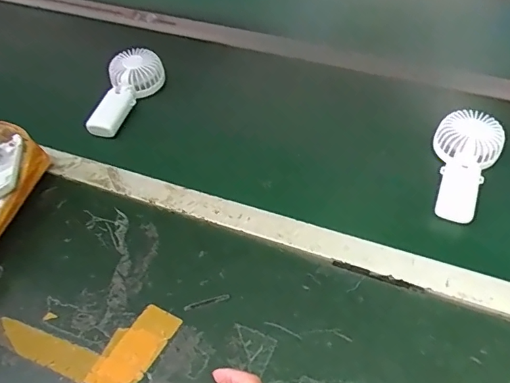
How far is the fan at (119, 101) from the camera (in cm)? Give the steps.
Edges: (156, 54), (85, 127)
Physical span ~ 16.6 cm
Span in pixels = sqrt((156 - 85)**2 + (127 - 54)**2) = 102 px
Focal length ~ 470 px
Distance = focal length * physical span / span in pixels = 470 * 16.6 / 102 = 76.5 cm
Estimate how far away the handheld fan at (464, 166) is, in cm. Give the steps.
Edges: (482, 112), (439, 217)
Physical span ~ 15.3 cm
Span in pixels = sqrt((482 - 439)**2 + (217 - 112)**2) = 113 px
Distance = focal length * physical span / span in pixels = 470 * 15.3 / 113 = 63.6 cm
